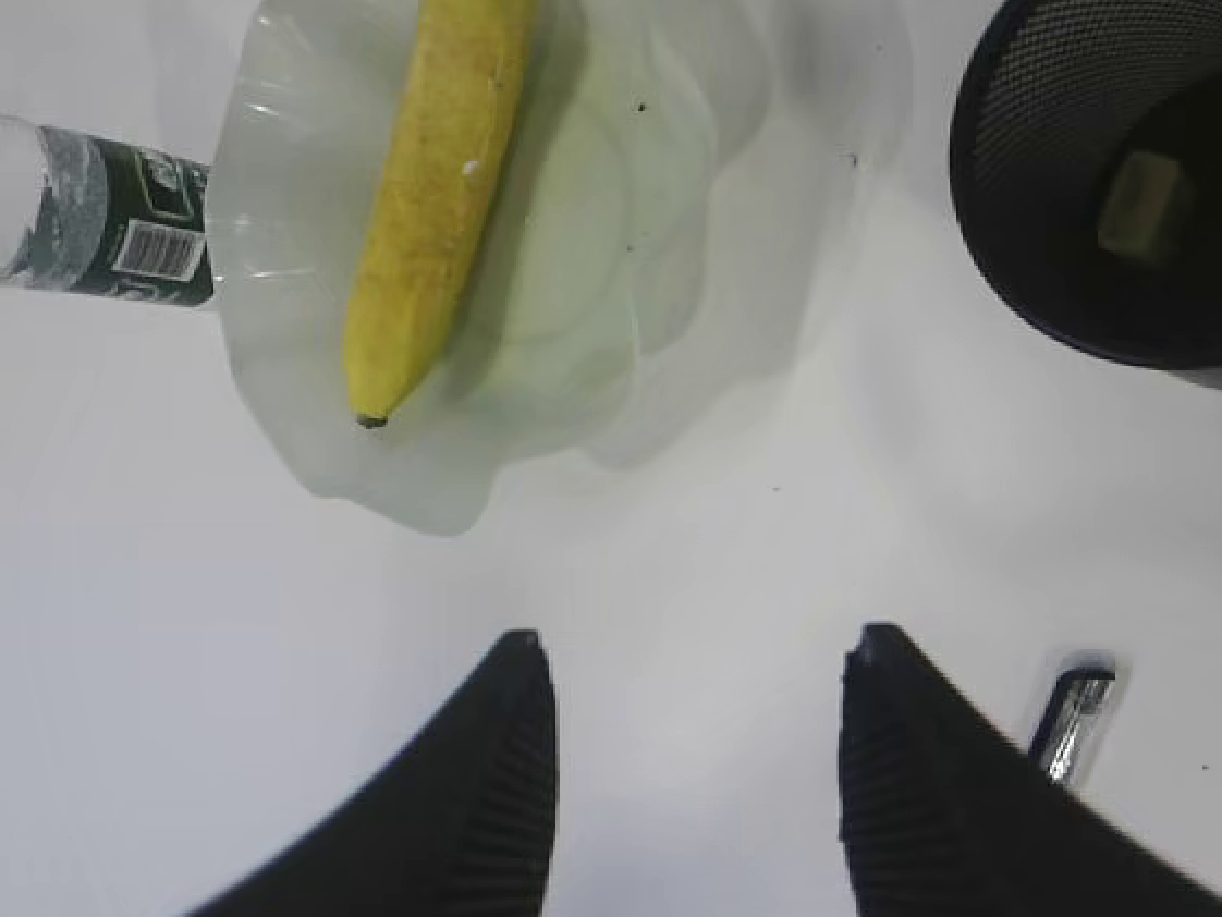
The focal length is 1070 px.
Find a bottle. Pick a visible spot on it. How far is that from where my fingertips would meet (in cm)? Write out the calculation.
Where the fingertips would meet: pixel (691, 658), depth ≈ 12.1 cm
Bottle: pixel (99, 236), depth ≈ 39.8 cm
Forward = object depth - fingertip depth = 39.8 - 12.1 = 27.7 cm
Right of the fingertips ≈ -22.2 cm
Down from the fingertips ≈ -9.9 cm
Straight-line distance = √(forward² + right² + down²) = √(27.7² + (-22.2)² + (-9.9)²) = 36.9 cm
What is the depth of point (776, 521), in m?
0.333
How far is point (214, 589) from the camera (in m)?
0.498
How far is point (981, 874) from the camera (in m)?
0.072
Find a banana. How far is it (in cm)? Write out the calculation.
Position in the image: (436, 170)
Edges: (383, 175), (494, 200)
Span in the image = √((494 - 383)² + (200 - 175)²) = 114 px
Real span ≈ 3.8 cm
Depth = focal length · real span / span in the image = 1070 · 3.8 / 114 = 35.7 cm
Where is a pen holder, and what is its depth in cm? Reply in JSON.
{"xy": [1188, 170], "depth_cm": 26.4}
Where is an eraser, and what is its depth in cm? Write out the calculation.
Position in the image: (1140, 197)
Edges: (1126, 258), (1164, 155)
Span in the image = √((1164 - 1126)² + (258 - 155)²) = 110 px
Real span ≈ 2.4 cm
Depth = focal length · real span / span in the image = 1070 · 2.4 / 110 = 23.3 cm
